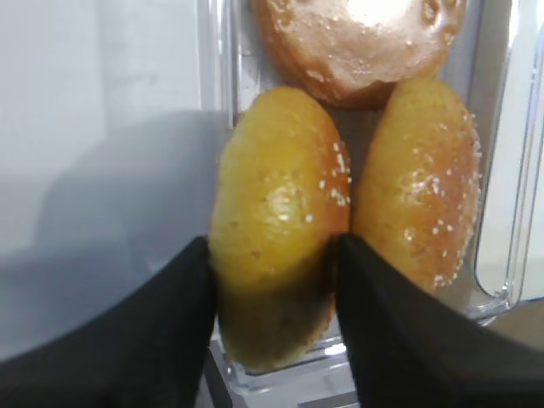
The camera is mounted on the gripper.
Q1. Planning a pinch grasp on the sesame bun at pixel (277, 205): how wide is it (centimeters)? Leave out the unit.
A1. 3.3

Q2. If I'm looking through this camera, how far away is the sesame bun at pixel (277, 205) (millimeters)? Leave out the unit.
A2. 104

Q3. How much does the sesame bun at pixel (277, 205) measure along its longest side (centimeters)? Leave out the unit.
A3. 8.5

